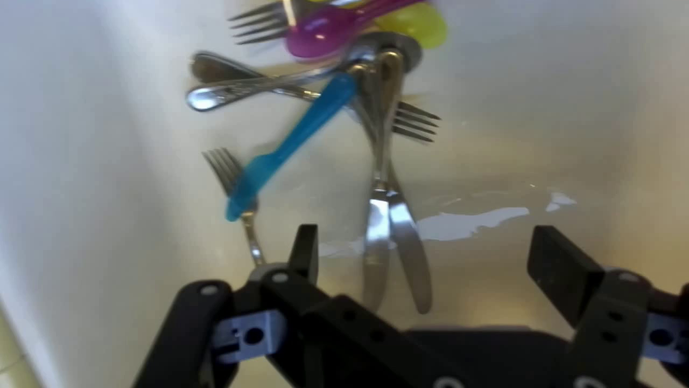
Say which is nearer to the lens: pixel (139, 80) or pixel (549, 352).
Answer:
pixel (549, 352)
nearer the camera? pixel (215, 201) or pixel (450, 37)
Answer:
pixel (450, 37)
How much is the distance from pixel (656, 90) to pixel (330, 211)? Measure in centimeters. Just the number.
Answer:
28.4
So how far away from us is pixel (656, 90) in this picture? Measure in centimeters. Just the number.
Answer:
31.4
